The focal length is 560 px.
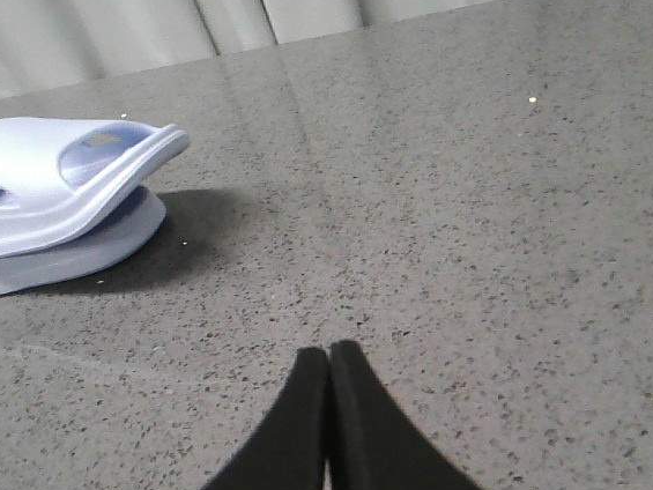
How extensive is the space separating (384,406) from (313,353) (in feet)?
0.081

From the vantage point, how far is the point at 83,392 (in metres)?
0.273

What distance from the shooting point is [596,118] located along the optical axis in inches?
12.87

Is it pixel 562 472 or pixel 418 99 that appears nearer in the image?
pixel 562 472

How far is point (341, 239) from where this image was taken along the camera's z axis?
0.307 meters

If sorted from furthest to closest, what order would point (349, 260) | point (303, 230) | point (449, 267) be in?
1. point (303, 230)
2. point (349, 260)
3. point (449, 267)

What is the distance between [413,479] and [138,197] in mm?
313

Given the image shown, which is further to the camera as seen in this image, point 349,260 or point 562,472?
point 349,260

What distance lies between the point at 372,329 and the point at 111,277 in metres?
0.177

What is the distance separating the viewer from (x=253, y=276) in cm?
30.4

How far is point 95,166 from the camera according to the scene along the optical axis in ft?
0.993

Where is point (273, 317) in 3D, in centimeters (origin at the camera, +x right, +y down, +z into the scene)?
(-2.6, 3.5, 27.5)

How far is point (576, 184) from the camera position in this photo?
11.31 inches

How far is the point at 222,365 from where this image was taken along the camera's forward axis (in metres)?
0.260

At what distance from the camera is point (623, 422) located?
18.8 centimetres

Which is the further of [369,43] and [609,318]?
[369,43]

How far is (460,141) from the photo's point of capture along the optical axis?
1.151ft

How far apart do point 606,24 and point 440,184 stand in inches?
8.39

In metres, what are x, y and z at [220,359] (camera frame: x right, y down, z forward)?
(-0.049, 0.053, 0.263)

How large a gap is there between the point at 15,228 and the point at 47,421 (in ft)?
0.333

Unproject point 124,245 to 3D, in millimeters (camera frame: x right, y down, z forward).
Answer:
(-119, 0, 336)

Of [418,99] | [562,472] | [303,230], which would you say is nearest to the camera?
[562,472]

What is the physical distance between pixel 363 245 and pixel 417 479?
0.757 ft
